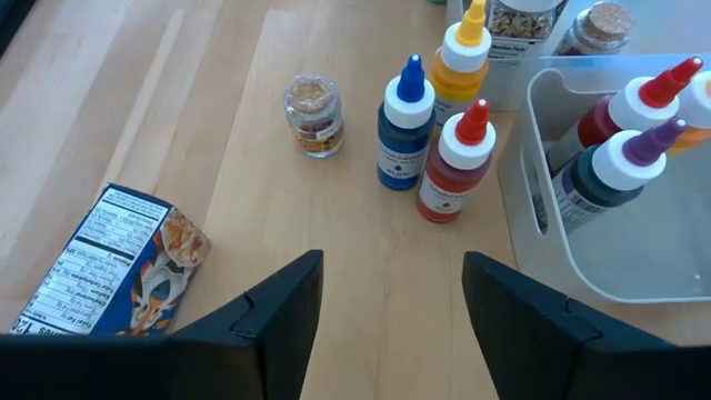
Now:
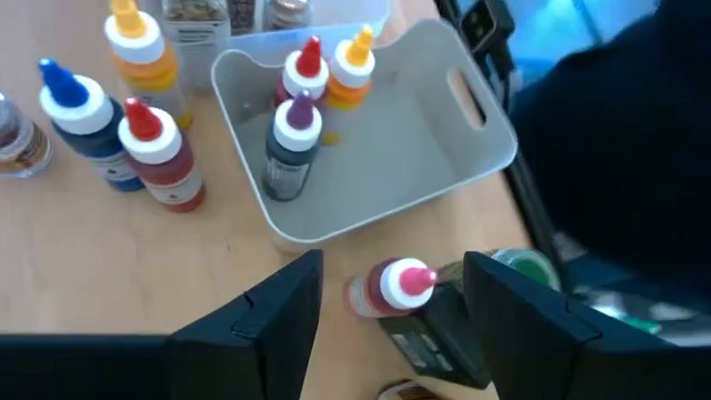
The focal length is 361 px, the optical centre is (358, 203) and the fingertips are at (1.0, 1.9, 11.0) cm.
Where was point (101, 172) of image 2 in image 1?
[387, 166]
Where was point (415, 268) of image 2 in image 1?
out of view
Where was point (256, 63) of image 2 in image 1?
[565, 87]
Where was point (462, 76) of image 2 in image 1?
out of view
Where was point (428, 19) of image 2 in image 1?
out of view
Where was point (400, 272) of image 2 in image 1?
out of view
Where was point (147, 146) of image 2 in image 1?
[465, 149]
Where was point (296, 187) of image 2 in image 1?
[572, 230]
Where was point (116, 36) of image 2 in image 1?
[453, 42]
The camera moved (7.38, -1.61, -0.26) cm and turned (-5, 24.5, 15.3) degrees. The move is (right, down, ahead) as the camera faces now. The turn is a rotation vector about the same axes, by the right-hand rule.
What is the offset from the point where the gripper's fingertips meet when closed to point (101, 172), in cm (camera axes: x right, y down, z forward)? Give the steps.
Same point in image 1: (387, 166)
Lens distortion: small
Corrected for the turn = (387, 166) rotated by (5, -24.5, -15.3) degrees = (212, 145)
Shift in x = 212 - 101 = 111 px
Pixels from centre = 212 - 358 = -146 px
Depth = (focal length * move right - pixels from centre * move ahead) / shift = (361 * 7.38 - (-146) * (-0.26)) / 111 = (2664.18 - 37.96) / 111 = 2626.22 / 111 = 23.7 cm
Right of the camera: about -17.1 cm
Down from the camera: about -2.0 cm
Offset = (right, down, depth) - fingertips = (-17.1, -2.0, 23.7) - (1.0, 1.9, 11.0) = (-18.1, -3.9, 12.7) cm
Between the fingers? no
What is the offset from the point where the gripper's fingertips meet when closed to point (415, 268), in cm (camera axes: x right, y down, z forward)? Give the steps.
Same point in image 1: out of view, so can't triangulate
Estimated depth: about 19.9 cm
Right of the camera = (x - centre x) * depth / focal length = (415 - 358) * 19.9 / 361 = 3.1 cm
Down from the camera = (y - centre y) * depth / focal length = (268 - 203) * 19.9 / 361 = 3.6 cm
Offset = (right, down, depth) - fingertips = (3.1, 3.6, 19.9) - (1.0, 1.9, 11.0) = (2.1, 1.7, 8.9) cm
Between the fingers? no
